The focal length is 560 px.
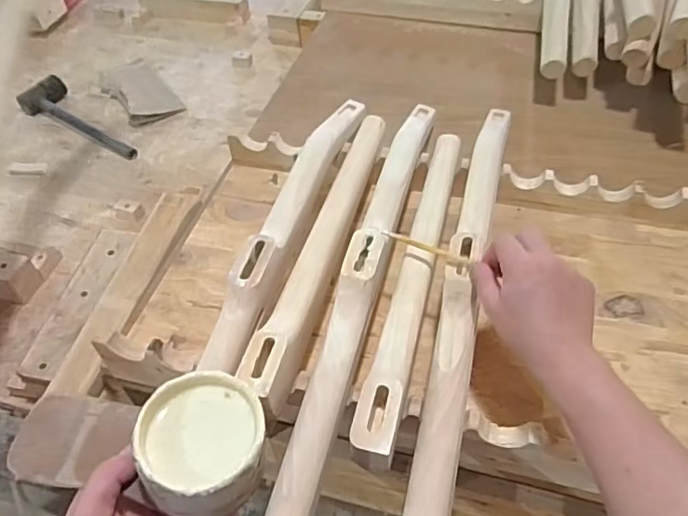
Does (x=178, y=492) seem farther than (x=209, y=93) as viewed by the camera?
No

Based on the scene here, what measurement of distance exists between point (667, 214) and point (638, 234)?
0.126 feet

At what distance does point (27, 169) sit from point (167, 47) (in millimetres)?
480

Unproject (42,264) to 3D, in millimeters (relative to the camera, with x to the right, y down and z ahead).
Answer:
(-474, 10, 884)

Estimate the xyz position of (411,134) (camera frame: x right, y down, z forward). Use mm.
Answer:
(84, -153, 692)

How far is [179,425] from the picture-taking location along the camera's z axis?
359 millimetres

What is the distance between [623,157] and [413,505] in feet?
1.98

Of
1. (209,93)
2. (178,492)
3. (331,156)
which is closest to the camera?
(178,492)

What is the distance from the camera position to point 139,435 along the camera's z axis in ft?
1.12

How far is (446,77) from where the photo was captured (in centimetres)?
94.4

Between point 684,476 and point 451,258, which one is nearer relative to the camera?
point 684,476

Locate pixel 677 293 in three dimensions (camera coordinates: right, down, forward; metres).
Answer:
(0.356, 0.038, 0.593)

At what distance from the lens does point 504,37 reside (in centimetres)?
99.9

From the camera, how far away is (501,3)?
39.15 inches

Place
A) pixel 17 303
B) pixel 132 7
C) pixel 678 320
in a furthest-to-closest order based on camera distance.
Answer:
pixel 132 7 → pixel 17 303 → pixel 678 320

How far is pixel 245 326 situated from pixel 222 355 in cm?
3.4

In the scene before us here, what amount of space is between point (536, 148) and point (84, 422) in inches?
26.56

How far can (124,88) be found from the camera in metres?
1.23

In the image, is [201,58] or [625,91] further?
[201,58]

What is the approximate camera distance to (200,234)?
2.264ft

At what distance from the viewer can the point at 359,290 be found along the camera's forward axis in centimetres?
50.8

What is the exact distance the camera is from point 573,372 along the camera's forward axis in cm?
39.4

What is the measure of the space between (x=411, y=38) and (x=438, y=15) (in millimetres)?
72
